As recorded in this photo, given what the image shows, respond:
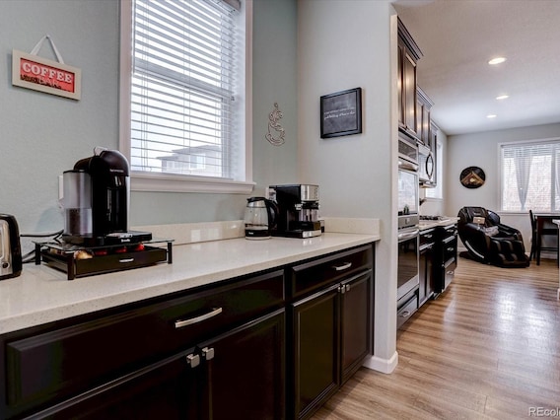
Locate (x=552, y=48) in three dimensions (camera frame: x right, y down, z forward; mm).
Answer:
(2660, -1574, 3222)

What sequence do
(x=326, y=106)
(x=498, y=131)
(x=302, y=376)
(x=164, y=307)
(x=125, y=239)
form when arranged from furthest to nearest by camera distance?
(x=498, y=131), (x=326, y=106), (x=302, y=376), (x=125, y=239), (x=164, y=307)

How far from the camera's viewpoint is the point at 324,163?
2.39 m

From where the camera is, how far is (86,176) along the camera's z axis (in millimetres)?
1091

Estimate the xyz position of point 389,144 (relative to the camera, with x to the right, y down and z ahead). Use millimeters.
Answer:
(701, -419, 2097)

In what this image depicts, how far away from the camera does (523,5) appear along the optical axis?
99.3 inches

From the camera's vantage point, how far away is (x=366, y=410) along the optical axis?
5.69 feet

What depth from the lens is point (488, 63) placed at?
358cm

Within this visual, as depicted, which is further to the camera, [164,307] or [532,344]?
[532,344]

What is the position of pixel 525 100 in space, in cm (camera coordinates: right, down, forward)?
(362, -162, 486)

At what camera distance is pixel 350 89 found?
223 cm

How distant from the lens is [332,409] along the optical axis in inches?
68.9

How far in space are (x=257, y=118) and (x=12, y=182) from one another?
1.40 metres

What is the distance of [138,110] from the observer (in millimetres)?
1588

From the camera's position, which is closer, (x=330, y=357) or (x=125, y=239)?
(x=125, y=239)

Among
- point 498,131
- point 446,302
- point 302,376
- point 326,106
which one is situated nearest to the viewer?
point 302,376

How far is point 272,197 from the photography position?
2144 millimetres

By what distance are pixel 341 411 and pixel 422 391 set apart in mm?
529

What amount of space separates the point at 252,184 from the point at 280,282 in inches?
36.9

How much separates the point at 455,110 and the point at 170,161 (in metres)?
5.23

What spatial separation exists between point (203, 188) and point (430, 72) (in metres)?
3.30

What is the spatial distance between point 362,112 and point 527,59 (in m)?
2.61

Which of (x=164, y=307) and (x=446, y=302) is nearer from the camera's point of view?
(x=164, y=307)
